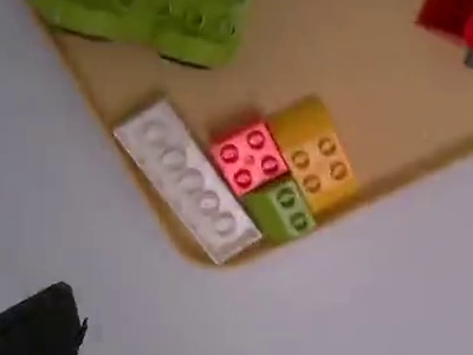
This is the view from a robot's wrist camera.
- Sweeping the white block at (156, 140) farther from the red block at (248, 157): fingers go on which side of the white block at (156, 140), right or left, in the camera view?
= right
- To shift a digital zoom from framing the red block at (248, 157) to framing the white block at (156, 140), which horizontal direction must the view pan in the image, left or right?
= left
